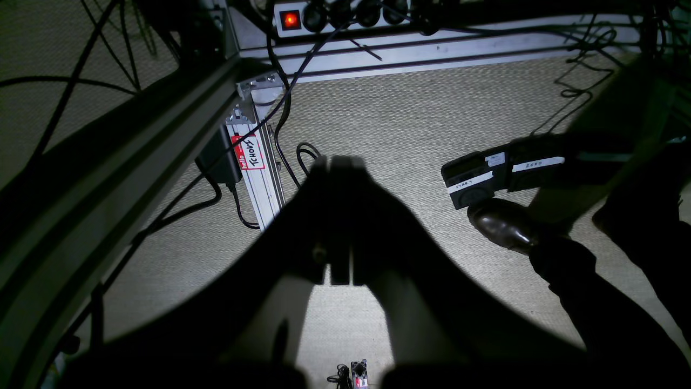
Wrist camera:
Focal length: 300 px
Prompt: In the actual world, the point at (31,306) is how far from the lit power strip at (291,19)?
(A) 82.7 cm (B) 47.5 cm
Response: (B)

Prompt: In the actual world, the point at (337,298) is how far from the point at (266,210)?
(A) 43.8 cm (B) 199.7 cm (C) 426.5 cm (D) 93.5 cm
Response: (A)

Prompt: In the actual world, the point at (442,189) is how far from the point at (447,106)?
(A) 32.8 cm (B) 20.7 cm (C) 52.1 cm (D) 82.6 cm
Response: (B)

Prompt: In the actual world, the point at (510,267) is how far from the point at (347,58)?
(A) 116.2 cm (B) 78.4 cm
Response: (B)

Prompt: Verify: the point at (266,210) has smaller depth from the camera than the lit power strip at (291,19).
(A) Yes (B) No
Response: (B)

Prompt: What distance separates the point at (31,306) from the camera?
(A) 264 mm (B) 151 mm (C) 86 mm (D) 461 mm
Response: (B)

